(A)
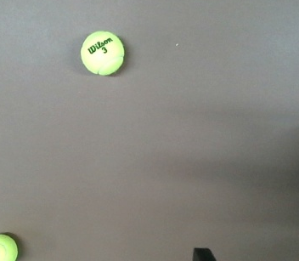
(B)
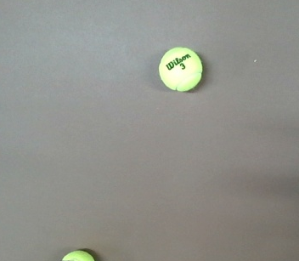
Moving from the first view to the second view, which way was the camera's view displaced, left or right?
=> Left
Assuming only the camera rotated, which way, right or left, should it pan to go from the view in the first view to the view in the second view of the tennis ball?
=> Left
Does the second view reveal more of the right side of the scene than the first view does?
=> No
